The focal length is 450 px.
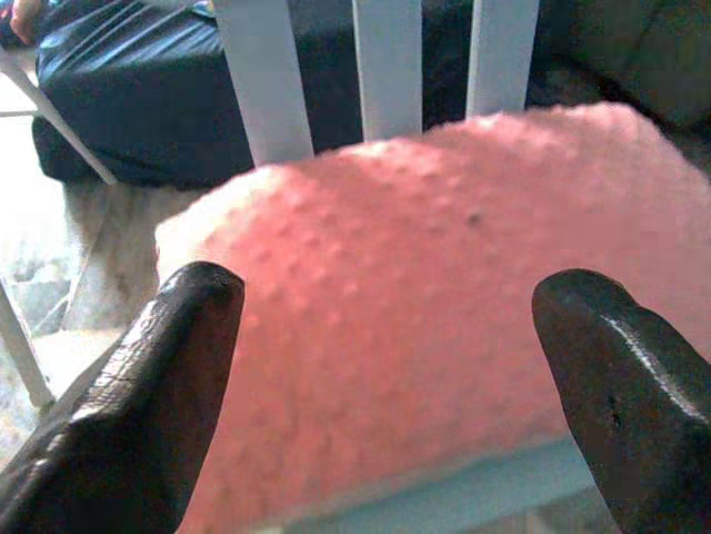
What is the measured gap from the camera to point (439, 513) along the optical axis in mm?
250

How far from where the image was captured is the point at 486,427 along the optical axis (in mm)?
214

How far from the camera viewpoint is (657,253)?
0.265 meters

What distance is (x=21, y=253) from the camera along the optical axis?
0.733m

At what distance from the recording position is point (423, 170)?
28.9 centimetres

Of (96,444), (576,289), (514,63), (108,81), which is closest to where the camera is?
(96,444)

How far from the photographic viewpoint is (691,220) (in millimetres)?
284

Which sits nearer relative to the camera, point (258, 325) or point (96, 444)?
point (96, 444)

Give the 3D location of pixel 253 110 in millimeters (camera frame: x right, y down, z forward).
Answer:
(-73, -107, 303)

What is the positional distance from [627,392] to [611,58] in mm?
964

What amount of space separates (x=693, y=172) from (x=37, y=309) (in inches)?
32.27

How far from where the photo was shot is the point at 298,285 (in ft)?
0.780

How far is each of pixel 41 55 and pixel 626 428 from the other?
33.48 inches

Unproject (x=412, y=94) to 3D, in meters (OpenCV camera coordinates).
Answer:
(0.038, -0.129, 0.330)

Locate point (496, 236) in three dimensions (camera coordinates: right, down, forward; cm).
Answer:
(7.8, -1.9, 25.9)

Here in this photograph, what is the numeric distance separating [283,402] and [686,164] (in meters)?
0.330

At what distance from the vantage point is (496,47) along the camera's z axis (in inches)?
12.50

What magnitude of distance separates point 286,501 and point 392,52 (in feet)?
0.912

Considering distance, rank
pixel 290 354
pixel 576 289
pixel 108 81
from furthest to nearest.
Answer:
pixel 108 81 > pixel 290 354 > pixel 576 289

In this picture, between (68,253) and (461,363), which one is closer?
(461,363)

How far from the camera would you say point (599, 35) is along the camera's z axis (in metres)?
0.822

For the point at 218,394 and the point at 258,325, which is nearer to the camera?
the point at 218,394

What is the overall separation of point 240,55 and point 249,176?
0.248ft
